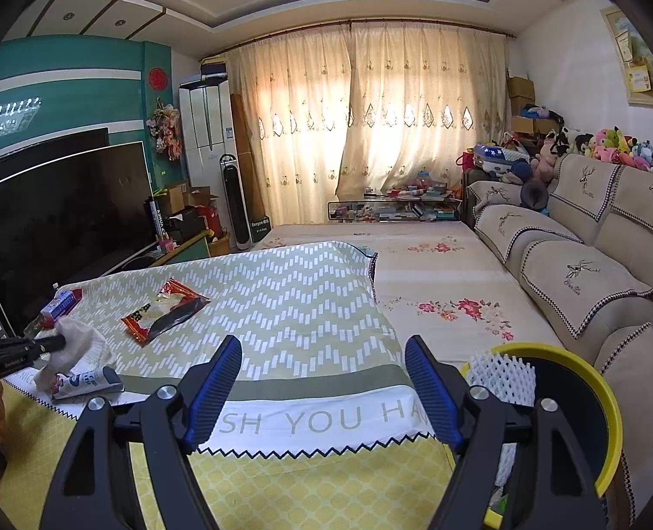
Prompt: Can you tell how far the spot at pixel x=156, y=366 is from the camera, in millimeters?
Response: 221

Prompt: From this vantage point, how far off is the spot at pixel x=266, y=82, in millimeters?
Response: 2291

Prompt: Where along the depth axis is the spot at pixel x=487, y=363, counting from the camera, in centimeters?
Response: 23.0

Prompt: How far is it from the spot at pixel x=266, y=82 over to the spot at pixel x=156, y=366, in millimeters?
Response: 2955

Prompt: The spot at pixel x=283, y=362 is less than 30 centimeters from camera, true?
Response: yep

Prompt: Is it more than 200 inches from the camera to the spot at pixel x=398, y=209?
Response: nope

